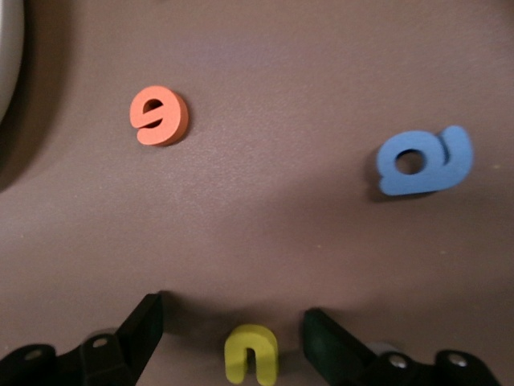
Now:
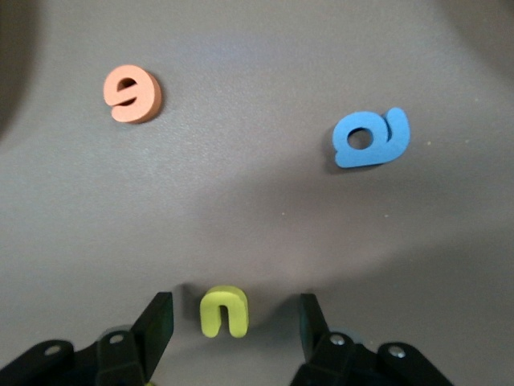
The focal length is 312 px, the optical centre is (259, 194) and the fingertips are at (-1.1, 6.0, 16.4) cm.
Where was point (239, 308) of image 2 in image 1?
[268, 352]
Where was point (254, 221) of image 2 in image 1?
[285, 254]
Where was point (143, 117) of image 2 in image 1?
[168, 139]
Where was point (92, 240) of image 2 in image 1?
[115, 268]
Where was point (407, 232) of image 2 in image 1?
[470, 273]
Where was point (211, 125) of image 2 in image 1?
[240, 147]
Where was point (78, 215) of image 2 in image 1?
[101, 241]
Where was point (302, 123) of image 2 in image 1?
[341, 144]
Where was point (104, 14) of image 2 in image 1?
[134, 36]
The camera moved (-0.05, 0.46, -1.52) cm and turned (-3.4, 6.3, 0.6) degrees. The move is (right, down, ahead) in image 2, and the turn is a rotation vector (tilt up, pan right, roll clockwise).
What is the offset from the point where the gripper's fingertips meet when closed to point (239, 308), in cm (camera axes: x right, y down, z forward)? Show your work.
In image 1: (268, 352)
Lens distortion: small
With the camera's turn undone = (268, 352) rotated by (3.4, -6.3, -0.6) degrees = (235, 330)
Parallax in y = 330 − 308 = 22 px
Pixels from centre = 330 − 194 = 136 px
Depth = (focal length × move down − pixels from centre × move ahead) / parallax = (312 × 0.46 − 136 × (-1.52)) / 22 = (143.52 − (-206.72)) / 22 = 350.24 / 22 = 15.9 cm
Right of the camera = (x − centre x) × depth / focal length = (239 − 259) × 15.9 / 312 = -1.0 cm
Down from the camera = (y − centre y) × depth / focal length = (308 − 194) × 15.9 / 312 = 5.8 cm
Offset = (right, down, depth) − fingertips = (-1.0, 5.8, 15.9) − (-1.1, 6.0, 16.4) = (0.1, -0.2, -0.5) cm
Would closing now pinch that exact spot? yes
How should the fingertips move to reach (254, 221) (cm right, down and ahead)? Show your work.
In image 1: (285, 254)
Lens distortion: small
With the camera's turn undone = (285, 254) rotated by (3.4, -6.3, -0.6) degrees = (251, 235)
Parallax in y = 235 − 221 = 14 px
Pixels from centre = 235 − 194 = 41 px
Depth = (focal length × move down − pixels from centre × move ahead) / parallax = (312 × 0.46 − 41 × (-1.52)) / 14 = (143.52 − (-62.32)) / 14 = 205.84 / 14 = 14.7 cm
Right of the camera = (x − centre x) × depth / focal length = (254 − 259) × 14.7 / 312 = -0.2 cm
Down from the camera = (y − centre y) × depth / focal length = (221 − 194) × 14.7 / 312 = 1.3 cm
Offset = (right, down, depth) − fingertips = (-0.2, 1.3, 14.7) − (-1.1, 6.0, 16.4) = (0.9, -4.7, -1.7) cm
Would closing now pinch that exact spot? no
